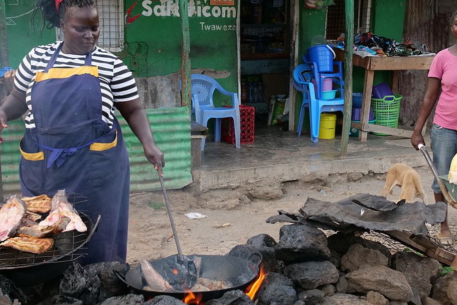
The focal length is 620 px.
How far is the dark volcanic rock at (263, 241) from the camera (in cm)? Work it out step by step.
Endpoints: (246, 241), (277, 243)
True size ≈ 21.7 cm
Apparent size = sqrt((277 - 246)^2 + (243 - 241)^2) = 31 px
Depth = focal length * true size / apparent size = 620 * 21.7 / 31 = 434.0 cm
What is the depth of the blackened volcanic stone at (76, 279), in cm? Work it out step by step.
Endpoints: (60, 293), (84, 269)
True size ≈ 18.5 cm
Apparent size = sqrt((84 - 60)^2 + (293 - 269)^2) = 34 px
Depth = focal length * true size / apparent size = 620 * 18.5 / 34 = 337.4 cm
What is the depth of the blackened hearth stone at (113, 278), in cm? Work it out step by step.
Endpoints: (114, 261), (114, 295)
True size ≈ 18.9 cm
Apparent size = 295 - 261 = 34 px
Depth = focal length * true size / apparent size = 620 * 18.9 / 34 = 344.6 cm
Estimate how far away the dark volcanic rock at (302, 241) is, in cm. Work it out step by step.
Endpoints: (274, 249), (329, 249)
True size ≈ 34.7 cm
Apparent size = 329 - 274 = 55 px
Depth = focal length * true size / apparent size = 620 * 34.7 / 55 = 391.2 cm
